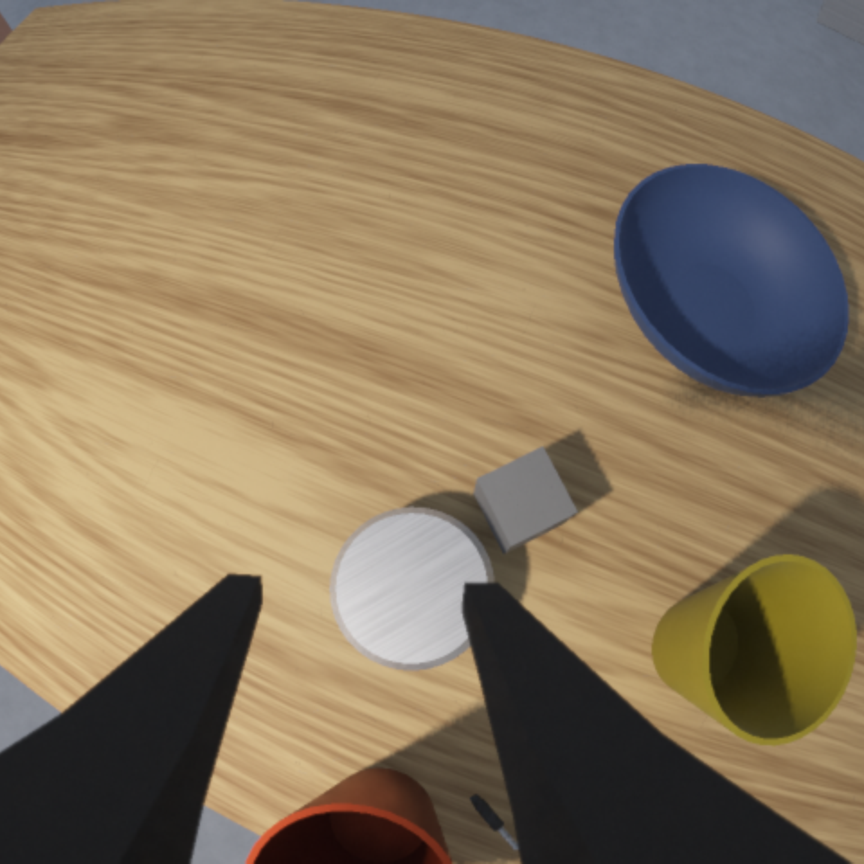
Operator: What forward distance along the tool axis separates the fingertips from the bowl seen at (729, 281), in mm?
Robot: The bowl seen at (729, 281) is 254 millimetres ahead.
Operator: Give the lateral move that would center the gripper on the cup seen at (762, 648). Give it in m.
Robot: That's 0.216 metres to the right.
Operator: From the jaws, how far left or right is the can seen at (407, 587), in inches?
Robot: 0.9 inches to the right, roughly.
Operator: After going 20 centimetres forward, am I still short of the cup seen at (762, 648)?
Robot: No
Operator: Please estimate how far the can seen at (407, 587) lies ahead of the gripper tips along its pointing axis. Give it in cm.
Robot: About 15.9 centimetres.
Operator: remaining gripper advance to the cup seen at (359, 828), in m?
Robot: Looks like 0.121 metres.
